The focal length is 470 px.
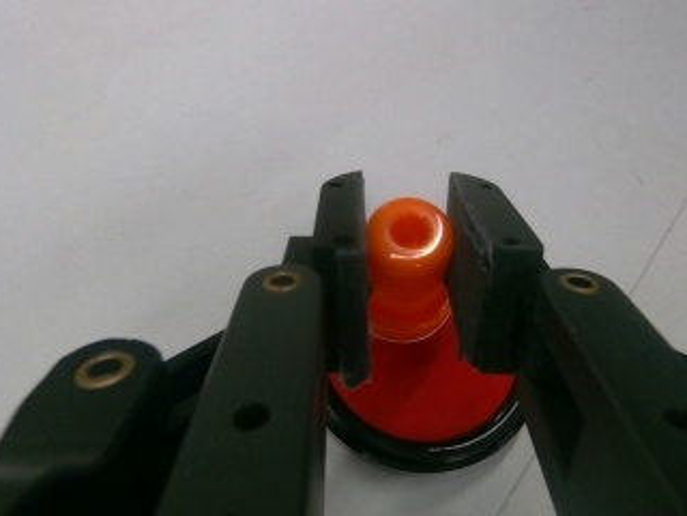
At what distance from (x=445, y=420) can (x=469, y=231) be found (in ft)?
0.175

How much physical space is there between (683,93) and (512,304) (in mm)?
191

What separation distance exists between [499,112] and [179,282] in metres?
0.140

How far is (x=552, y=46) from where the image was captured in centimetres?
21.2

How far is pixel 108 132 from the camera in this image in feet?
0.576

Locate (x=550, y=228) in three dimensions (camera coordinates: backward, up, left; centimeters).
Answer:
(-16.1, 1.0, -7.4)

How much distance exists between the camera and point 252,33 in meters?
0.207

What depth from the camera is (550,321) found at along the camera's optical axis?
69 millimetres

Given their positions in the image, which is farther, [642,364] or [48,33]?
[48,33]

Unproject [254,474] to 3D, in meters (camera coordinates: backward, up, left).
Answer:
(-0.046, -0.021, 0.009)

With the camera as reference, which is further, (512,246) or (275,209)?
(275,209)

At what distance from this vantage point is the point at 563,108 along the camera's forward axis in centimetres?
19.2

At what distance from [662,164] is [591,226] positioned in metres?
0.049

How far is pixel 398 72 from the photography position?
0.199 meters

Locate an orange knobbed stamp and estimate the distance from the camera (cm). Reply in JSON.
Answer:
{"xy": [408, 259], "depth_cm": 9.8}

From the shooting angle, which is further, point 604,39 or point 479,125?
point 604,39

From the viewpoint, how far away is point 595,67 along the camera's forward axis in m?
0.206

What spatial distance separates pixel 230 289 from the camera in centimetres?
14.6
